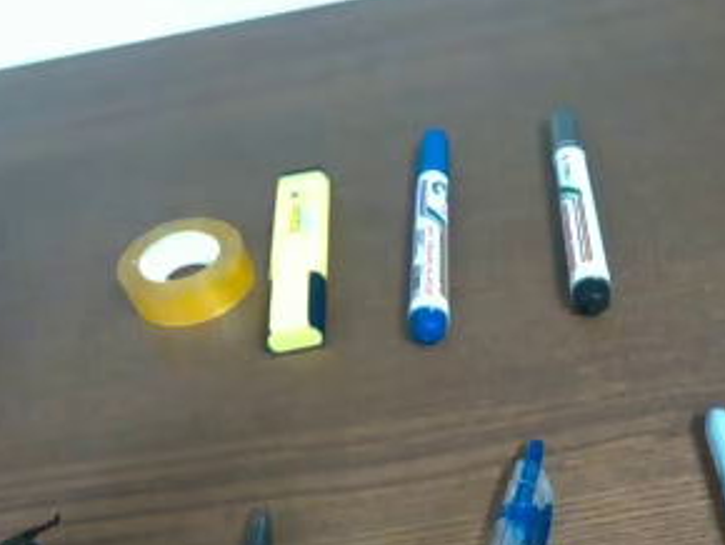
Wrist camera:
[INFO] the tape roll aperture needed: 5 cm.
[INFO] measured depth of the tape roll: 35 cm.
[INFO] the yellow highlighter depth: 37 cm.
